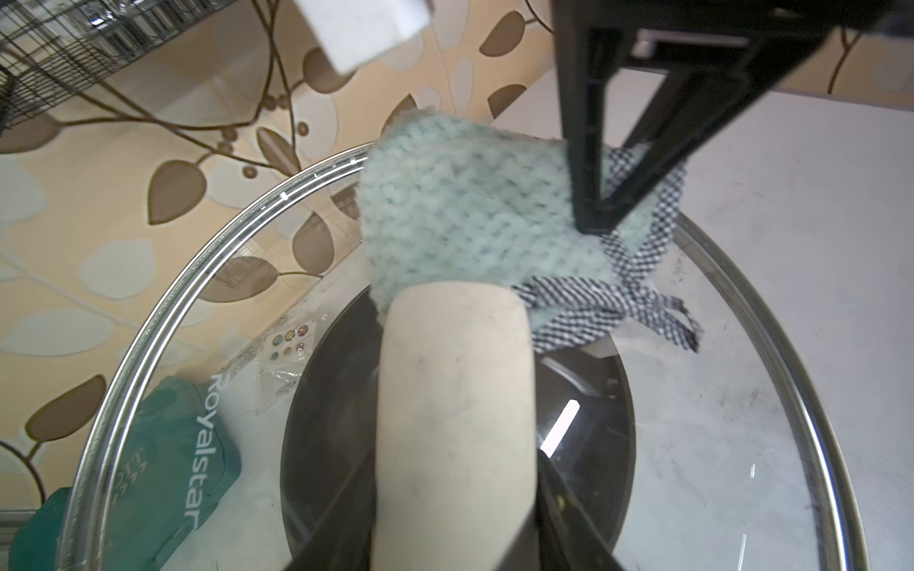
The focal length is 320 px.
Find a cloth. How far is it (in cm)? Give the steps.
Location: (464, 189)
Edge pixels: (359, 208), (657, 265)
Apparent size = sqrt((657 - 359)^2 + (265 - 208)^2) = 303 px
Actual size ≈ 12.6 cm
Distance = focal length * actual size / apparent size = 320 * 12.6 / 303 = 13.3 cm
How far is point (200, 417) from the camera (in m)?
0.422
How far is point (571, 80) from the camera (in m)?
0.098
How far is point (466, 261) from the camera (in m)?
0.124
